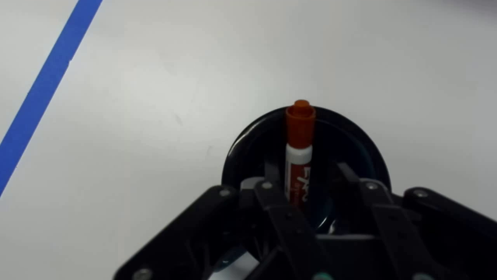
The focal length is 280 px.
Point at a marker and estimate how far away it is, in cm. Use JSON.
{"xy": [301, 112], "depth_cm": 17.4}
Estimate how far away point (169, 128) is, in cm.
27.8
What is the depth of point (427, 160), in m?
0.274
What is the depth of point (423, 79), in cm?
29.4
